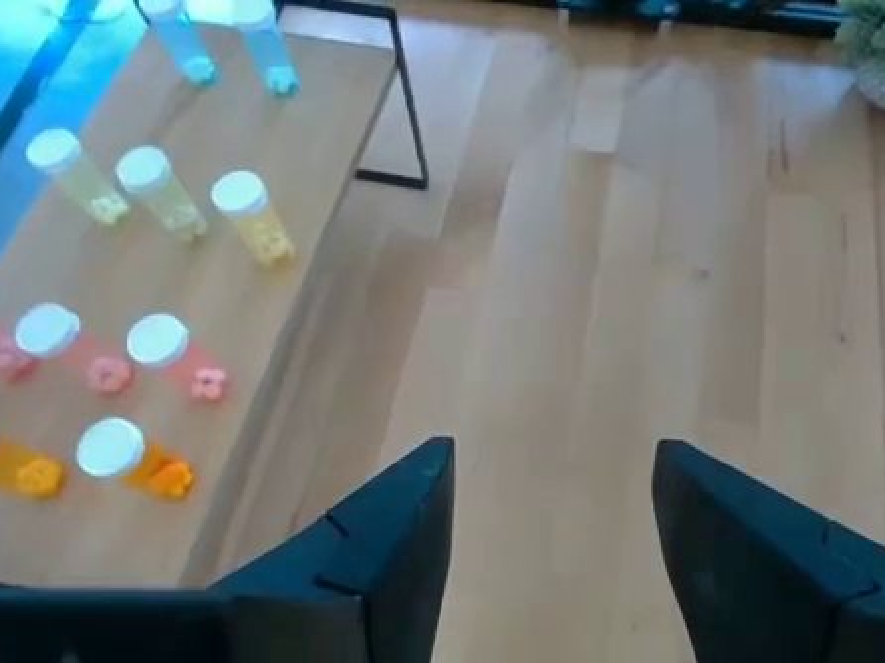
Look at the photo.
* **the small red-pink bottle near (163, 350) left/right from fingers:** left 17.0 cm
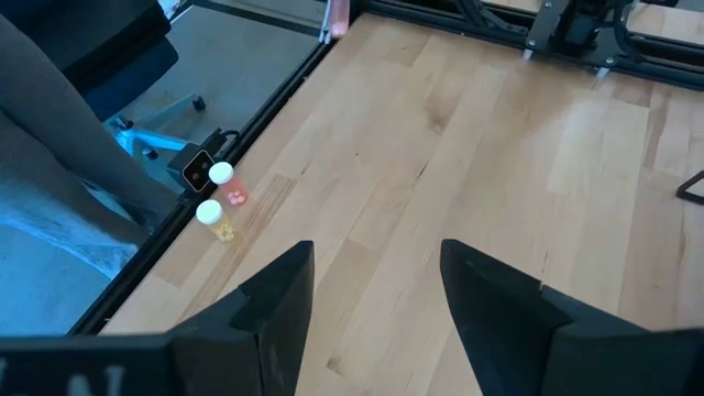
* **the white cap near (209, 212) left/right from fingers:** left 16.3 cm
